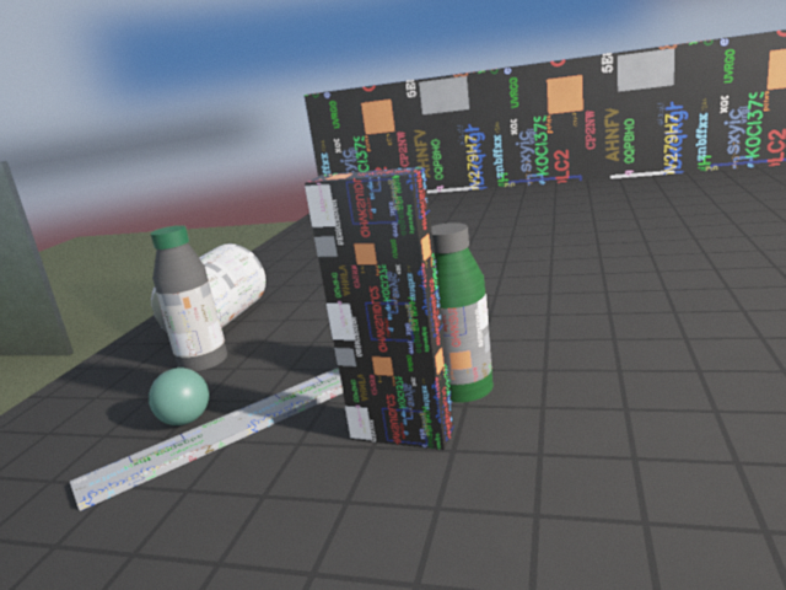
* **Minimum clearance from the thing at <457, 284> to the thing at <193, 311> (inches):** 8.3
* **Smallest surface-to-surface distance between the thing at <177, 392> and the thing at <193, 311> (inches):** 2.7
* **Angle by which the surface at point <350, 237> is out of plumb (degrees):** 0
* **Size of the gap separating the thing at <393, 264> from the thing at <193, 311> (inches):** 7.5
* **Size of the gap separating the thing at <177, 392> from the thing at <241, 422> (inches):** 0.4
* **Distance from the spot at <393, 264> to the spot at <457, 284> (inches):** 2.9
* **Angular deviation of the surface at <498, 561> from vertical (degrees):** 90
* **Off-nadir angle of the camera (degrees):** 70
